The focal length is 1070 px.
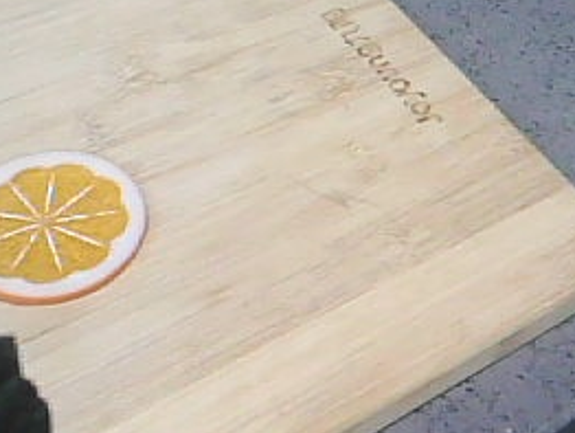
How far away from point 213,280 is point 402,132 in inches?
3.50

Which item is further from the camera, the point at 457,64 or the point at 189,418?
the point at 457,64

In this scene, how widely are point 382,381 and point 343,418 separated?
0.66 inches

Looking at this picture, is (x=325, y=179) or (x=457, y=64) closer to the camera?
(x=325, y=179)

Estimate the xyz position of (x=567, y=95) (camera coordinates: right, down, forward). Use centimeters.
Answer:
(11.0, -4.8, 41.4)

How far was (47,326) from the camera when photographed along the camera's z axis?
0.33 m

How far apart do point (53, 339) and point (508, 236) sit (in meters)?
0.14

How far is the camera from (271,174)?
36.9 cm

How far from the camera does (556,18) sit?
443mm

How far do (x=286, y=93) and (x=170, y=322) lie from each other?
0.340 ft

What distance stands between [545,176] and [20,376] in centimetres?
29.1

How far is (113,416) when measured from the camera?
1.024 feet

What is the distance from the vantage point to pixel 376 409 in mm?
313

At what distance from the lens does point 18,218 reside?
1.149 feet

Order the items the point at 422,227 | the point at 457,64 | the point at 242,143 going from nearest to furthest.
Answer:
the point at 422,227
the point at 242,143
the point at 457,64

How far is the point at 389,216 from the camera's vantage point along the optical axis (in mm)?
357

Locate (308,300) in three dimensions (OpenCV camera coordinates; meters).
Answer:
(0.007, 0.026, 0.337)

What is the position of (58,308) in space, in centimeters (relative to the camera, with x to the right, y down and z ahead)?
(-6.7, 2.7, 33.4)

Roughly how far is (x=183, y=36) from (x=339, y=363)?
15.2cm

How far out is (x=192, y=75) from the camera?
398 millimetres

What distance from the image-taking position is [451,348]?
32.6 cm

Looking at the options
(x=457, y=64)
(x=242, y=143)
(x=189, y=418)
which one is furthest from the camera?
(x=457, y=64)

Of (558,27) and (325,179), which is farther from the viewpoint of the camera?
(558,27)
